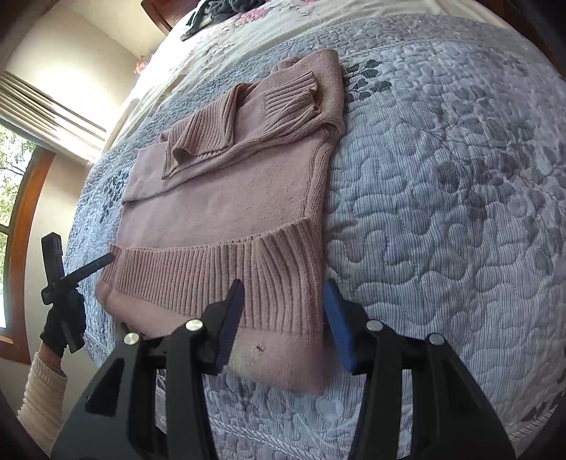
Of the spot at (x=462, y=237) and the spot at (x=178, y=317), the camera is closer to the spot at (x=462, y=237).
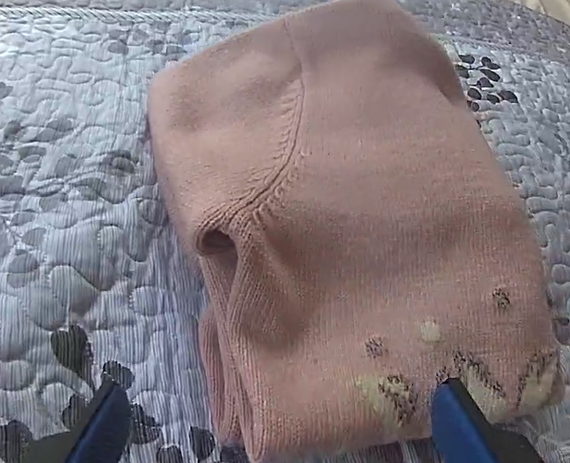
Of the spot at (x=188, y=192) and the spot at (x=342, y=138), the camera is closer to the spot at (x=188, y=192).
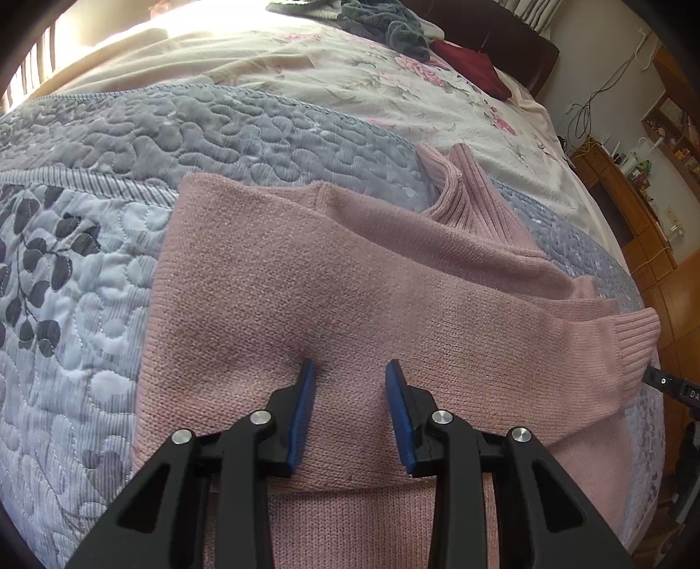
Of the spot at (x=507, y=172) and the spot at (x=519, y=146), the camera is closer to the spot at (x=507, y=172).
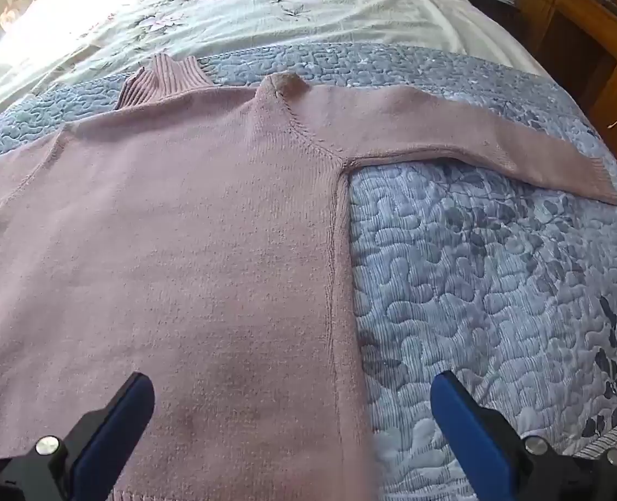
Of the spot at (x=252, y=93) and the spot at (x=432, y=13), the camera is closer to the spot at (x=252, y=93).
